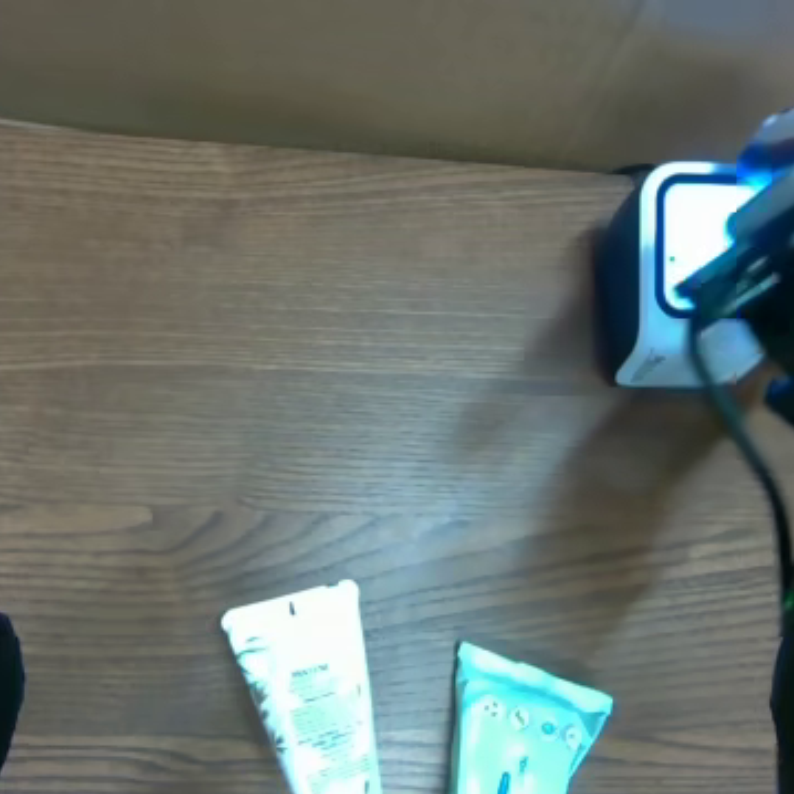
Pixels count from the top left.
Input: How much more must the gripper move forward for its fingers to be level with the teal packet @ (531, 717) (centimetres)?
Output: roughly 20.2 centimetres
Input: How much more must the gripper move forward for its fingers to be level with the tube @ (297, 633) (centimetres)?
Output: roughly 21.9 centimetres
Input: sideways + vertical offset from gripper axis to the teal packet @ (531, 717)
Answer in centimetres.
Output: 8.0 centimetres right, then 25.3 centimetres down
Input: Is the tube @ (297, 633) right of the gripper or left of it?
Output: left
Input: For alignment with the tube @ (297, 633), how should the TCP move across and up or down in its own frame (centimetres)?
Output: 4.6 centimetres left, then 20.9 centimetres down
